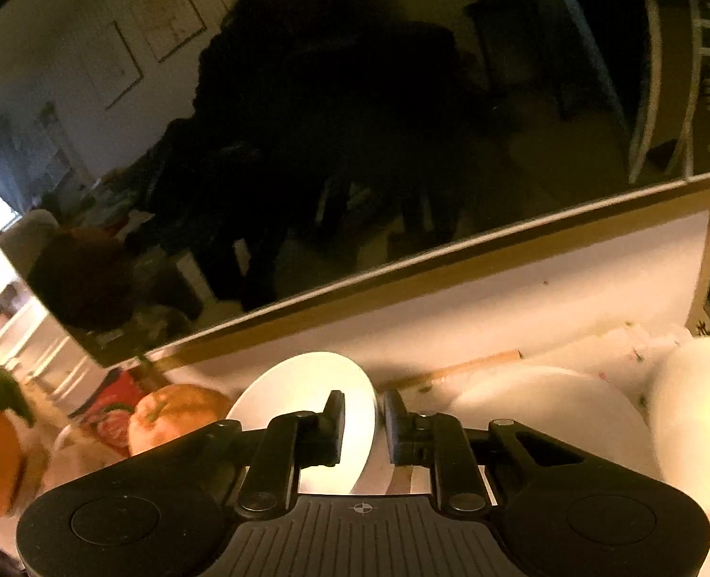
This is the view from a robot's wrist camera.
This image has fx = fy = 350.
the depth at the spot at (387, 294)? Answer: About 7.5 in.
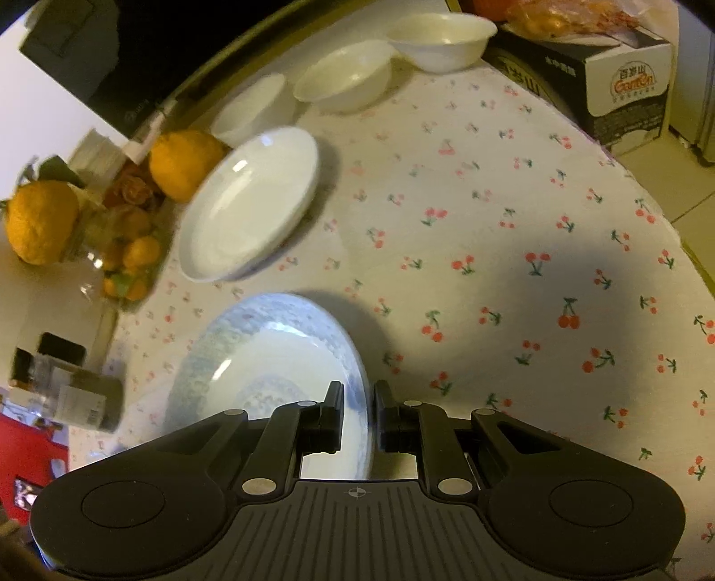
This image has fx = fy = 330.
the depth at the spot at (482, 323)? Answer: About 6.5 in.
